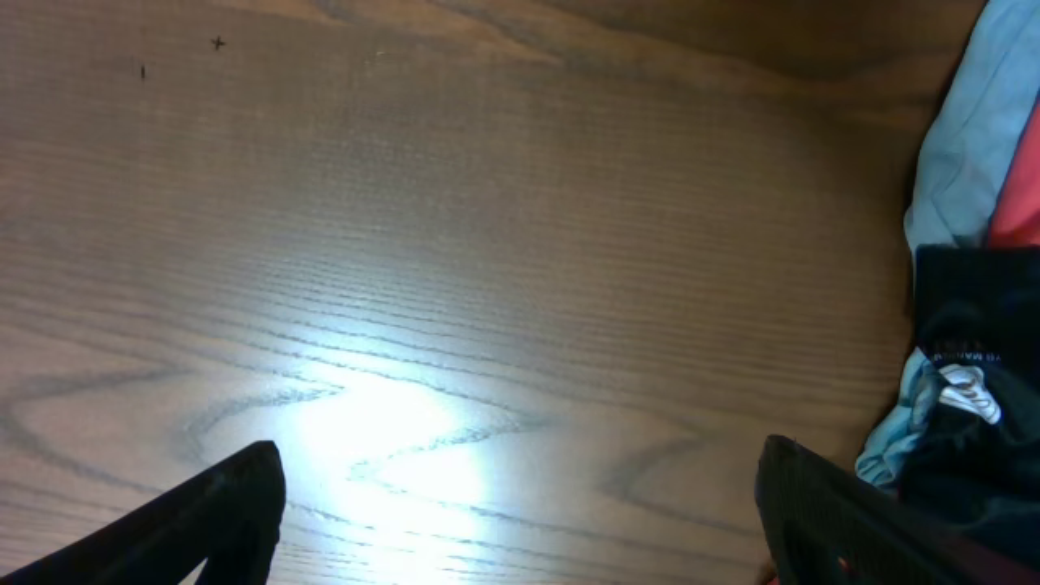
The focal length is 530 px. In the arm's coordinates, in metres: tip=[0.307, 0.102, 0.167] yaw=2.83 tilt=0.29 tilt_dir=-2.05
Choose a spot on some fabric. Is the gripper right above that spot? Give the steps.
Fabric: at (969, 480)
Spot straight below the gripper: (499, 308)
Error right in the image ≈ 0.234 m
Error up in the image ≈ -0.081 m
Image right, in the arm's axes = (cos(yaw), sin(yaw)) = (cos(2.83), sin(2.83)) = (-0.952, 0.307)
Image up, in the arm's axes = (-sin(yaw), cos(yaw)) = (-0.307, -0.952)
Move = error right × image right + error up × image up = 0.234 × (-0.952, 0.307) + (-0.081) × (-0.307, -0.952) = (-0.198, 0.149) m
Goal = tip + move = (0.307, 0.102) + (-0.198, 0.149) = (0.109, 0.251) m
Distance to move = √((-0.198)² + 0.149²) = 0.248 m
Lined up (within 0.02 m)? 0.248 ≥ 0.02, so no
